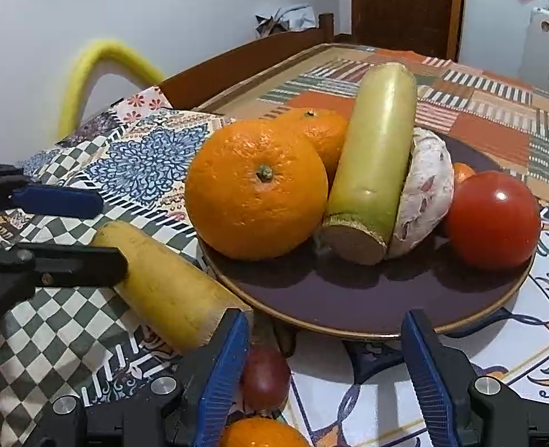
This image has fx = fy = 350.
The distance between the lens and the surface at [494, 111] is 0.734 meters.
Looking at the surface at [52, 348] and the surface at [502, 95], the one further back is the surface at [502, 95].
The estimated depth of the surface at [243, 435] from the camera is 0.094 meters.
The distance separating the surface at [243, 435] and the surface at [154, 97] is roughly 0.771 meters.
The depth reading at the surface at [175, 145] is 0.330 meters.
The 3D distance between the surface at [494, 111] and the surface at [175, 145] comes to 0.794 meters.
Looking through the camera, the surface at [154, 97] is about 0.729 meters away.
